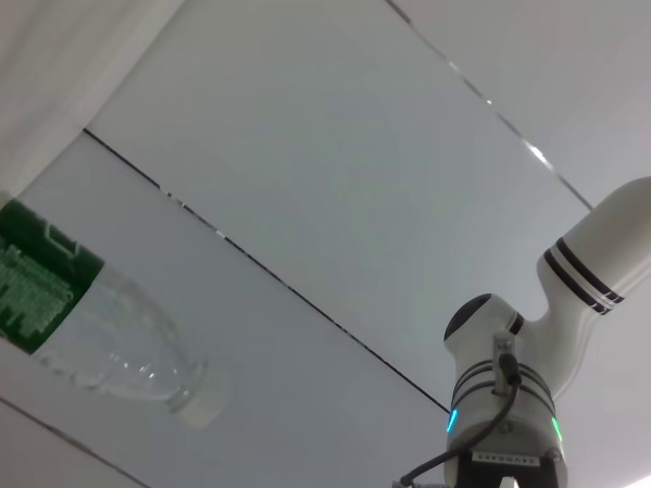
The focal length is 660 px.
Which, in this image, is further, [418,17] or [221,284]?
[221,284]

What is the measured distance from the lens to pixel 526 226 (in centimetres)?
91.3

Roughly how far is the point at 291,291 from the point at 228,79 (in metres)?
0.335

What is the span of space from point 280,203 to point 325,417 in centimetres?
30.3

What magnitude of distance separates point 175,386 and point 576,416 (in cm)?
92.6

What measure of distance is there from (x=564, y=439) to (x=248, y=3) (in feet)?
2.859

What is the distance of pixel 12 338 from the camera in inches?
12.61

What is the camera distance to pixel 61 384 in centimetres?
66.4

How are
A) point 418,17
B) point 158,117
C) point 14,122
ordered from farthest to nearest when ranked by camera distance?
point 158,117 → point 418,17 → point 14,122

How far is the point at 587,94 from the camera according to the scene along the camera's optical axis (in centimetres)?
80.6

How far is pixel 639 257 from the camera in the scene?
0.468 m

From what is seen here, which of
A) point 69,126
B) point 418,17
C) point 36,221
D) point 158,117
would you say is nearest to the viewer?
point 36,221

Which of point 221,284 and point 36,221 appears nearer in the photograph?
point 36,221

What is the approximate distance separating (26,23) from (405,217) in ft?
2.358

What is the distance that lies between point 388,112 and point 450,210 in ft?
0.546

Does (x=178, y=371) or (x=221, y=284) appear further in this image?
(x=221, y=284)

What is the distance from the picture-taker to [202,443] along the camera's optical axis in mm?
737

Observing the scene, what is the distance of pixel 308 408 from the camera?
0.886 m

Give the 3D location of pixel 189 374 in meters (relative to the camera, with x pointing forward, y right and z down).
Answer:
(0.358, -0.073, 0.071)

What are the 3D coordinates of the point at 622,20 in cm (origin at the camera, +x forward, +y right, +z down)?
(75.6, 33.9, -25.6)

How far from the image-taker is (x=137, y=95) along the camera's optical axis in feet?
2.849

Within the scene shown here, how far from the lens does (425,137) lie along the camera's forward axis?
858 millimetres

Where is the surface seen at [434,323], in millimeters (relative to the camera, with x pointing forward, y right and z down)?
(1017, 168, 123)
